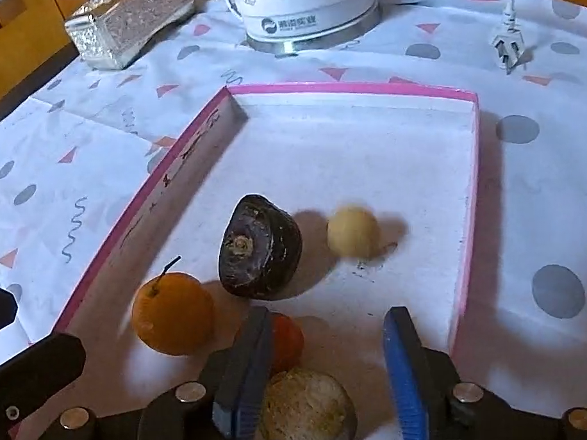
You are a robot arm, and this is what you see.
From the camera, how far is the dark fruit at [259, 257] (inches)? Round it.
~7 inches
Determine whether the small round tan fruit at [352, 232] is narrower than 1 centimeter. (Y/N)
N
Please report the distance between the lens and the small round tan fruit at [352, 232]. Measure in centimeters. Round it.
~19 centimeters
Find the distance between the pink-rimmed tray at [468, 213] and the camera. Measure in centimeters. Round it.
~18 centimeters
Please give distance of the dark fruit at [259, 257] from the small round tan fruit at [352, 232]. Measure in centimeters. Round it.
~4 centimeters
